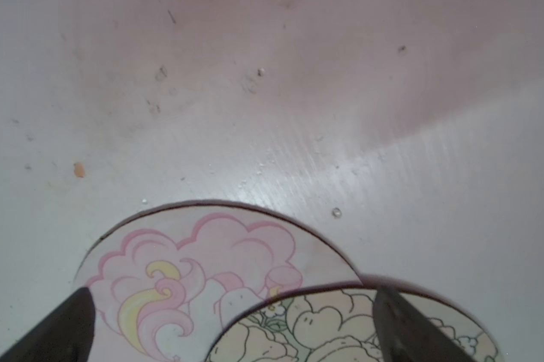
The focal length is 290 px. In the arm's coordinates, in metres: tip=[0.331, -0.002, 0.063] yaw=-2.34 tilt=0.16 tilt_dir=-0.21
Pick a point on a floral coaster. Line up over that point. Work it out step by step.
Floral coaster: at (306, 341)
Going straight down, the gripper lands at: (250, 214)
Offset right in the picture ~ 0.034 m
Offset up in the picture ~ -0.078 m
Picture right, in the arm's axes = (cos(yaw), sin(yaw)) = (cos(-2.34), sin(-2.34)) = (-0.696, -0.718)
Picture up, in the arm's axes = (-sin(yaw), cos(yaw)) = (0.718, -0.696)
Move = offset right * picture right + offset up * picture up = 0.034 * (-0.696, -0.718) + (-0.078) * (0.718, -0.696) = (-0.080, 0.030) m
New position = tip + move = (0.331, -0.002) + (-0.080, 0.030) = (0.251, 0.028) m
Distance to move = sqrt((-0.080)**2 + 0.030**2) = 0.085 m
Lined up before the move (within 0.02 m)? 0.085 >= 0.02, so no
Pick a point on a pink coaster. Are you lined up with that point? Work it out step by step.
Pink coaster: at (194, 260)
Going straight down, the gripper lands at: (250, 214)
Offset right in the picture ~ -0.029 m
Offset up in the picture ~ -0.029 m
Picture right, in the arm's axes = (cos(yaw), sin(yaw)) = (cos(-2.34), sin(-2.34)) = (-0.696, -0.718)
Picture up, in the arm's axes = (-sin(yaw), cos(yaw)) = (0.718, -0.696)
Move = offset right * picture right + offset up * picture up = -0.029 * (-0.696, -0.718) + (-0.029) * (0.718, -0.696) = (-0.001, 0.041) m
New position = tip + move = (0.331, -0.002) + (-0.001, 0.041) = (0.330, 0.039) m
Distance to move = sqrt((-0.001)**2 + 0.041**2) = 0.041 m
Lined up (within 0.02 m)? 0.041 >= 0.02, so no
